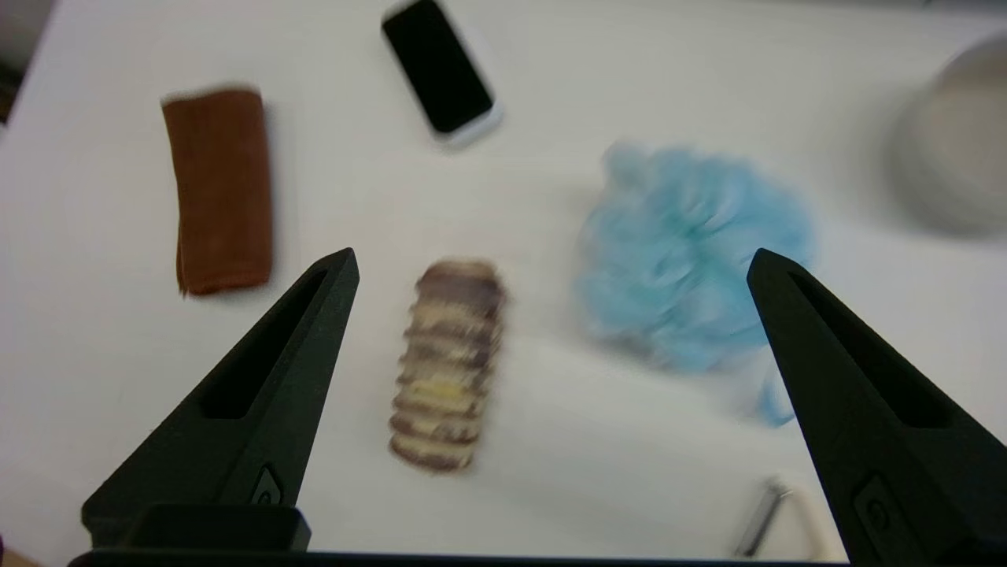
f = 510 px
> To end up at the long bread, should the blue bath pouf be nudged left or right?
left
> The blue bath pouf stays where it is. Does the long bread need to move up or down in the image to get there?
up
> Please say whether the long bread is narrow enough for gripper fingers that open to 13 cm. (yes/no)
yes
